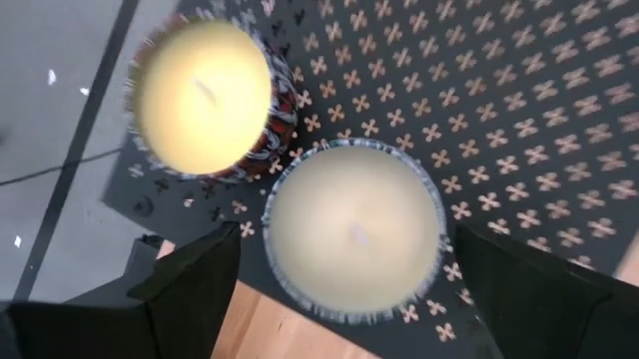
Estimate the real-world distance between the white jar candle at pixel <355, 234> and point <151, 128>. Tell me briefly.
Straight line: 0.085 m.
What's the distance between point <170, 249> and point <466, 255>? Tell me briefly.
Looks like 0.272 m.
Which is more close to camera, point <452, 107> or the white jar candle at pixel <355, 234>? Tell me briefly.
Looks like the white jar candle at pixel <355, 234>.
Tell me the distance from the viewpoint to point <466, 255>. Tell me briefly.
0.097 m from the camera.
Compared with point <170, 249>, is point <144, 119> farther from the camera?
no
I'm wondering how far point <144, 119> is from point <84, 124>. Tell me briefly.
roughly 1.498 m
